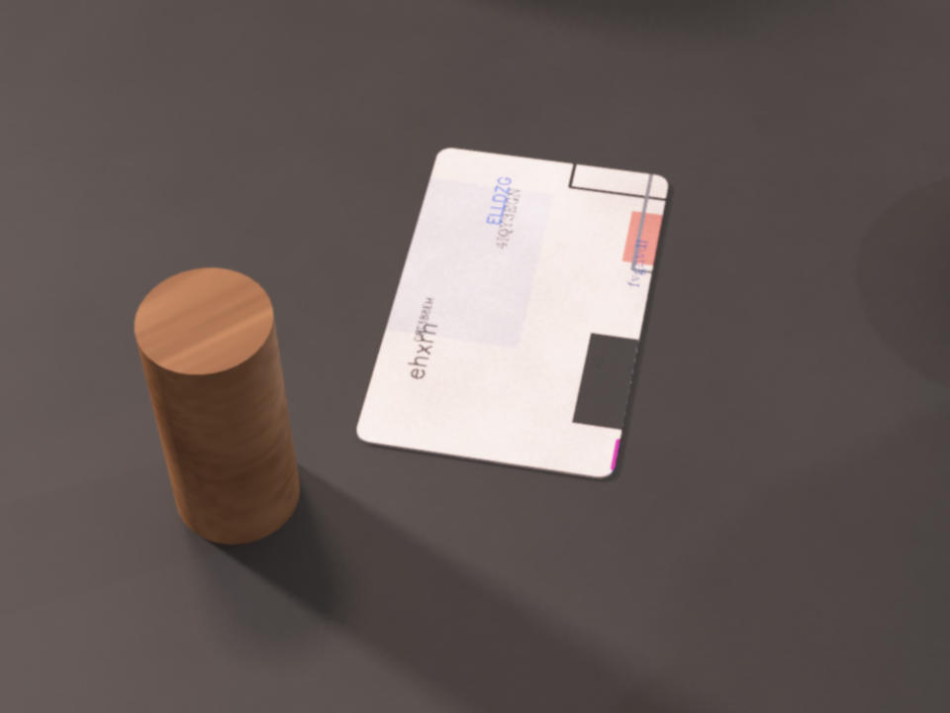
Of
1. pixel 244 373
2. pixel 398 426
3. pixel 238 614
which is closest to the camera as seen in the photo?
pixel 244 373

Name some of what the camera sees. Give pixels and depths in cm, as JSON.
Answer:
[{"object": "cylinder", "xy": [220, 403], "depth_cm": 35.3}]

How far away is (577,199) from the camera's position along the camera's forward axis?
1.456ft

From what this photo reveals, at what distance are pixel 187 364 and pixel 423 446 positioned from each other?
0.07 m

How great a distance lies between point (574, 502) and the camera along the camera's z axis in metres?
0.39

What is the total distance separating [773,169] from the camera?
0.45 meters

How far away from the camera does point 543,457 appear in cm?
39.9

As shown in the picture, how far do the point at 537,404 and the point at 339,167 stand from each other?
83 millimetres

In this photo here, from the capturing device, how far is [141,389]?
0.41 meters

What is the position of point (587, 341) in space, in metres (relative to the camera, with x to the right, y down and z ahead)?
(0.024, -0.003, 0.418)

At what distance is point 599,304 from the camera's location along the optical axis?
42.4 centimetres

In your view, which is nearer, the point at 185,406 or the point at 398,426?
the point at 185,406

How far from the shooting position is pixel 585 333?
0.42 metres

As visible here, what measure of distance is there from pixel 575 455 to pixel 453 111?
0.10 meters

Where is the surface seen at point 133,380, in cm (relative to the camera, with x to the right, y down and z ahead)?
(-7.3, 0.5, 41.4)

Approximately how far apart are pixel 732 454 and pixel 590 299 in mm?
50

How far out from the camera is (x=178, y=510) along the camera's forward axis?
392mm

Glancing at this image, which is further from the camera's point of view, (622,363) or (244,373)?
(622,363)
